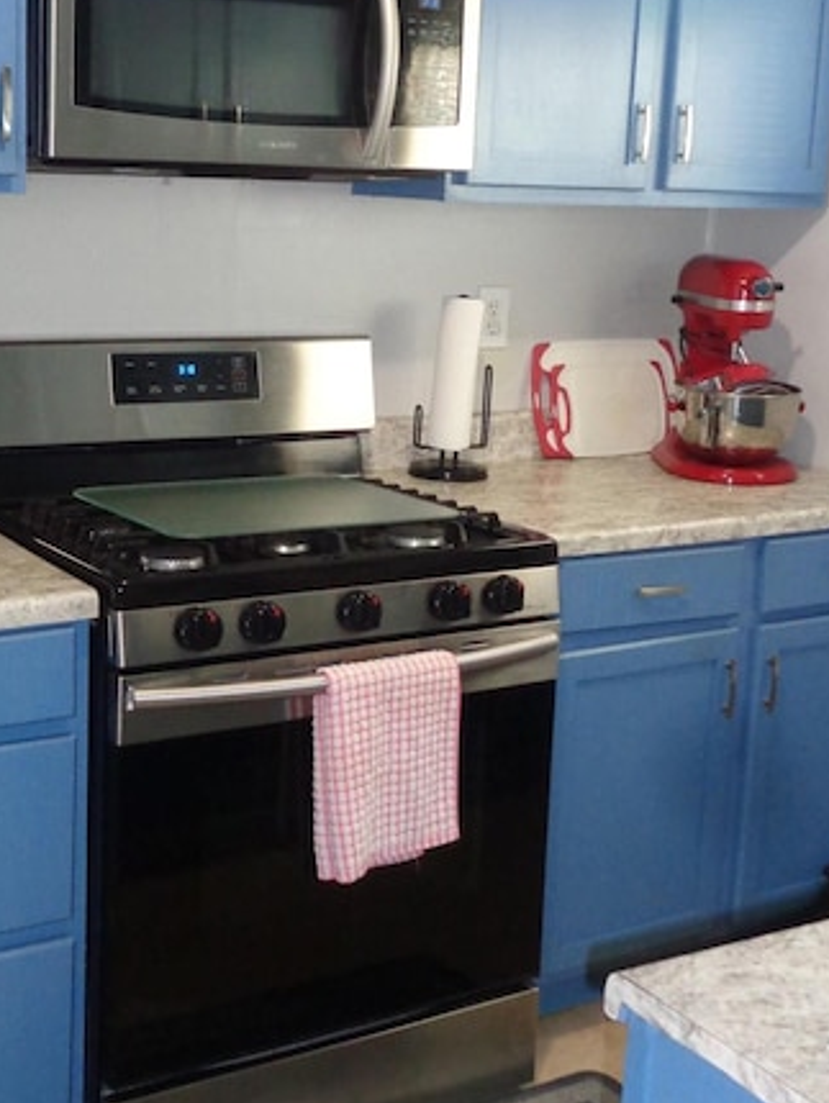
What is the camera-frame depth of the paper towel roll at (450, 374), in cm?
300.4
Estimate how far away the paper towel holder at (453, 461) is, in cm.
306.2
